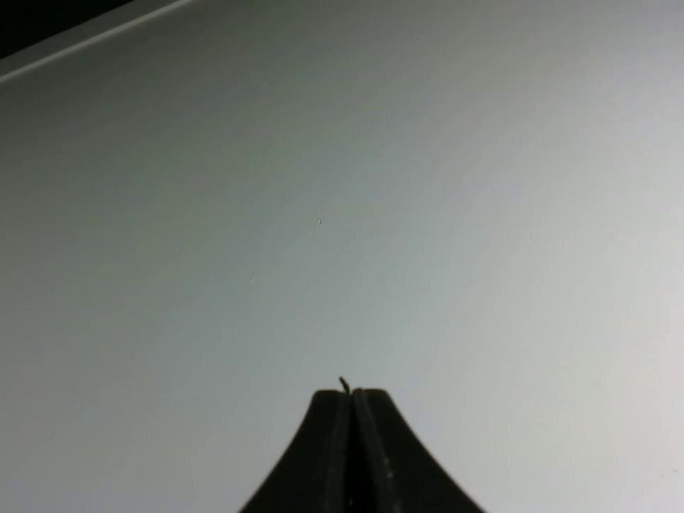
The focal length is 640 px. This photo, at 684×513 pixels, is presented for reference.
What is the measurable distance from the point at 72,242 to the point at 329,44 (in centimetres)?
25.5

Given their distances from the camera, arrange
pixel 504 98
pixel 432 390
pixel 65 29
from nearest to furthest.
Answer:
pixel 432 390 → pixel 504 98 → pixel 65 29

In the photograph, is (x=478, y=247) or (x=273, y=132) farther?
(x=273, y=132)

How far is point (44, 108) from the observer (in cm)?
60.1

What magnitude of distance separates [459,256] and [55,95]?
0.428 metres

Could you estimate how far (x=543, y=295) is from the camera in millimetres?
364

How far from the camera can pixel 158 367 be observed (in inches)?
16.42

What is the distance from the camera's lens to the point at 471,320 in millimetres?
369

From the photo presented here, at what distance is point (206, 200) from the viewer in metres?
0.478

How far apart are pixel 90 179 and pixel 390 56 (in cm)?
26.1

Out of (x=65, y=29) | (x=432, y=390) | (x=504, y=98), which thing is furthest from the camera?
(x=65, y=29)

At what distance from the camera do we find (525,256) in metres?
0.379

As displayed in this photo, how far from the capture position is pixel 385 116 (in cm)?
46.5

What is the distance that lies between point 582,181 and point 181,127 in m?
0.312

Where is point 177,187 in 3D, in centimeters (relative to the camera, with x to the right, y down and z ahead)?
(-12.6, -5.3, 49.4)

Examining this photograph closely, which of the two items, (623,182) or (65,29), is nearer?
(623,182)

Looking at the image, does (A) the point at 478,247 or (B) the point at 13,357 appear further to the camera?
(B) the point at 13,357

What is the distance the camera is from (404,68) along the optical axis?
481 mm

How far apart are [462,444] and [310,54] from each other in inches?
13.00

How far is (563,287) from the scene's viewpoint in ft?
1.191

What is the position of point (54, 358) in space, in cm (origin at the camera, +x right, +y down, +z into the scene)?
(-20.0, 7.1, 44.8)

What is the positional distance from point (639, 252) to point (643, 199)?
0.035 meters

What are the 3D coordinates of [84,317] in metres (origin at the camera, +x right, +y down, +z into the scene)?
(-0.183, 0.043, 0.458)
